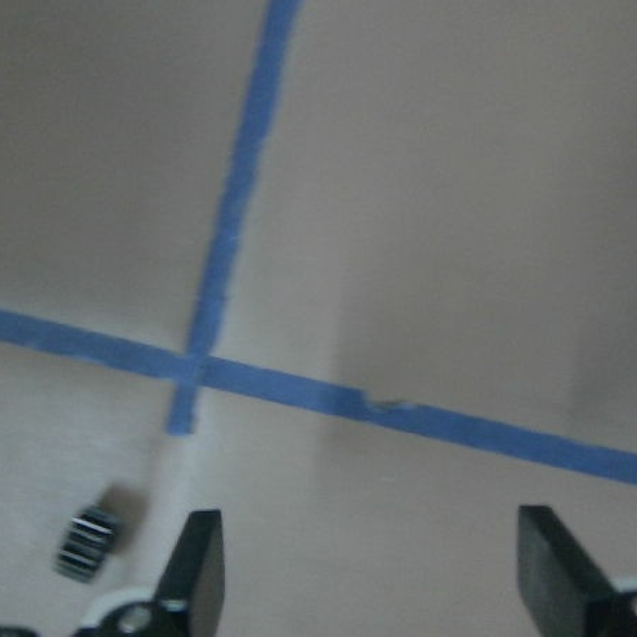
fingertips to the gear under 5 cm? no
